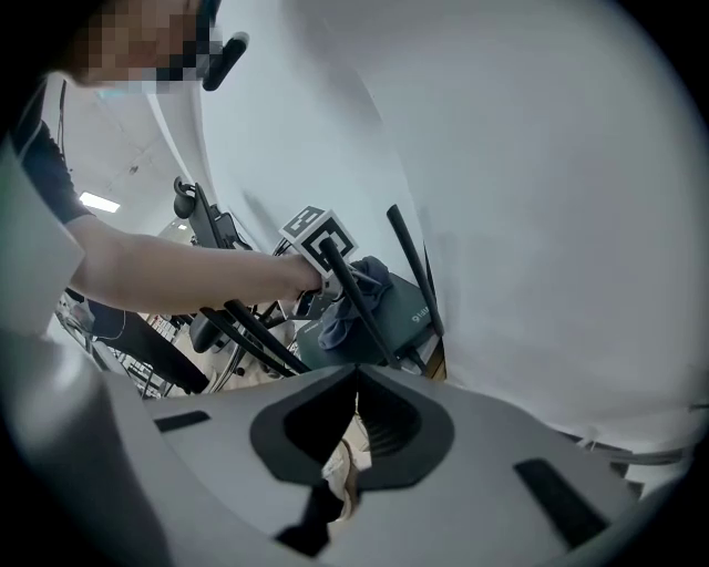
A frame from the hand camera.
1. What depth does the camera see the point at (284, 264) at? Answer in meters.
~0.195 m
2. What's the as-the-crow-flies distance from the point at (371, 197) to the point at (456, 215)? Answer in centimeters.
~23.6 cm
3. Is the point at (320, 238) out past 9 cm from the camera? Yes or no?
yes
